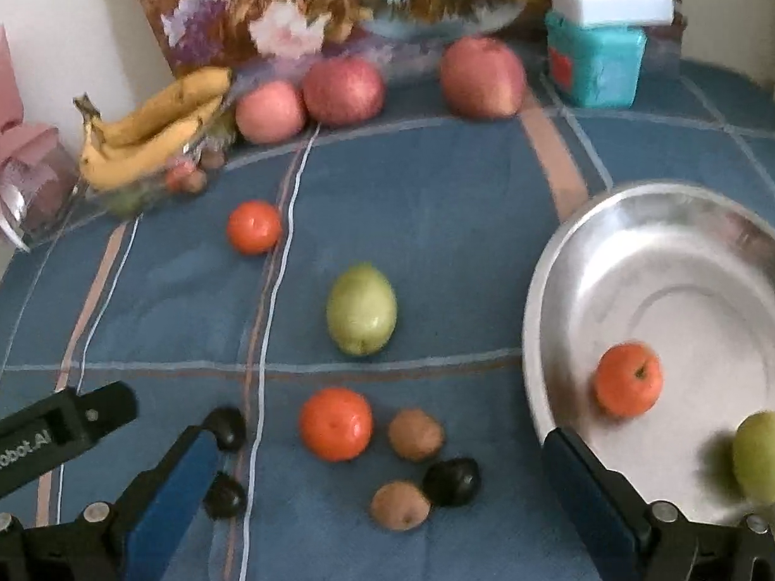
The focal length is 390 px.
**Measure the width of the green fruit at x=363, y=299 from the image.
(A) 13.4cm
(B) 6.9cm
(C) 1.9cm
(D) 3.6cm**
D

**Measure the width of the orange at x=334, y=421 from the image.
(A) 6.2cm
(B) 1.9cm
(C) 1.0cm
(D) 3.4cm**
D

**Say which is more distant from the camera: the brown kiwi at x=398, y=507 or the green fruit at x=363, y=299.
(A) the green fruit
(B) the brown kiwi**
A

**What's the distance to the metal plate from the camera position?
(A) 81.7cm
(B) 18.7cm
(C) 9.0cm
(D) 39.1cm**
B

